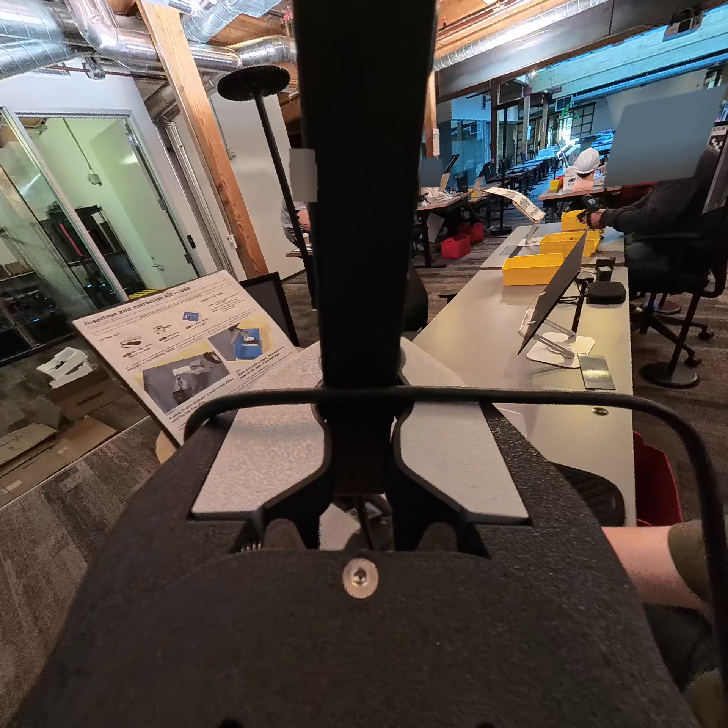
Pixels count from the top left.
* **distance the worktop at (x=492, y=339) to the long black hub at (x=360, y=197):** 1307 millimeters
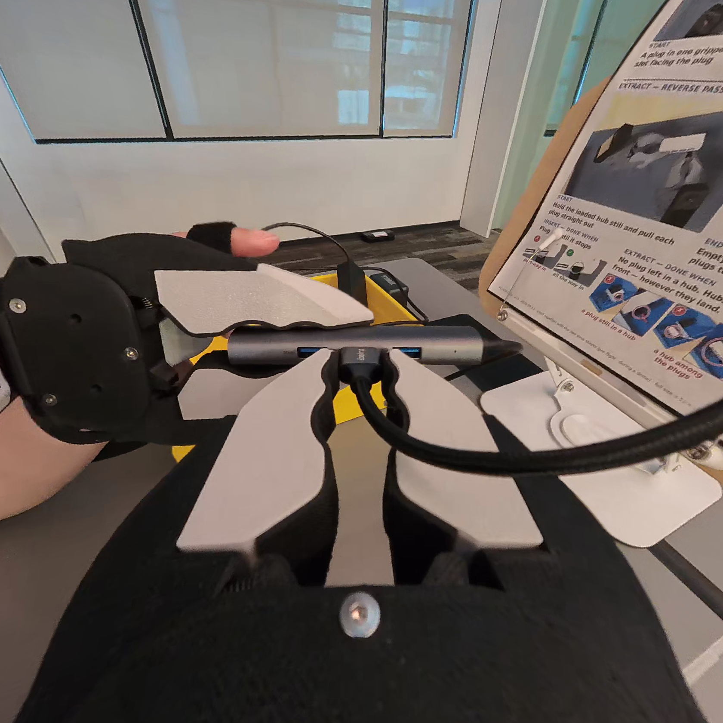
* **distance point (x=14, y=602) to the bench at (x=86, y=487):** 103 millimeters
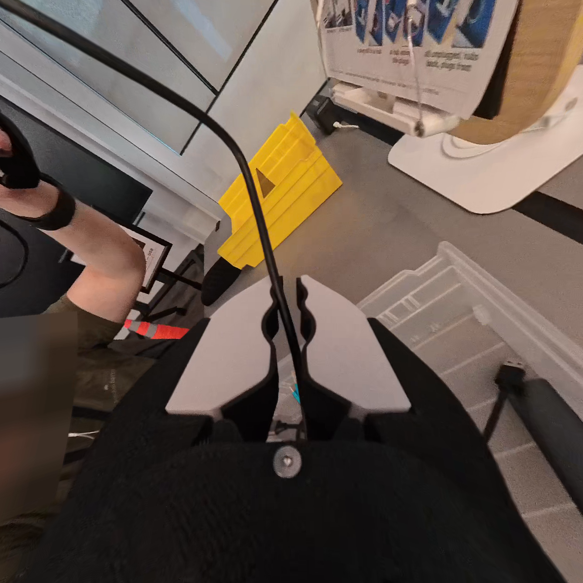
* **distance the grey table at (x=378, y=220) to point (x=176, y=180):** 2833 millimeters
